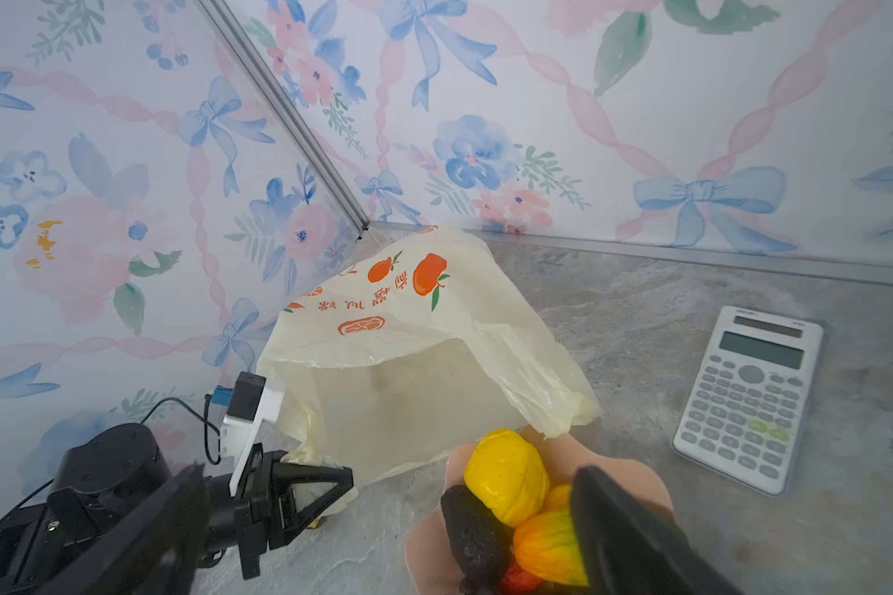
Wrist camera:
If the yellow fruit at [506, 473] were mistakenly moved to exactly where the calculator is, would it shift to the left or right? right
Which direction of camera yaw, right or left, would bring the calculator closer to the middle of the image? right
